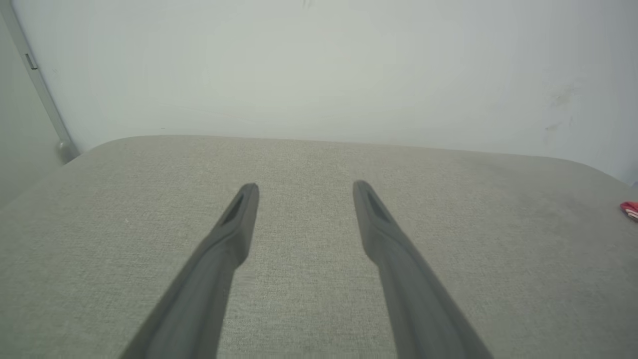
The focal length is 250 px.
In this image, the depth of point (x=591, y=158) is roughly 780 millimeters.
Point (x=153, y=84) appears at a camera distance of 612 millimeters.
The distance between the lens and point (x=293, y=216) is 296 millimeters.
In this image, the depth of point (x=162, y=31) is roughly 551 millimeters.
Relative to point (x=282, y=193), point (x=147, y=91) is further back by 290 millimeters.
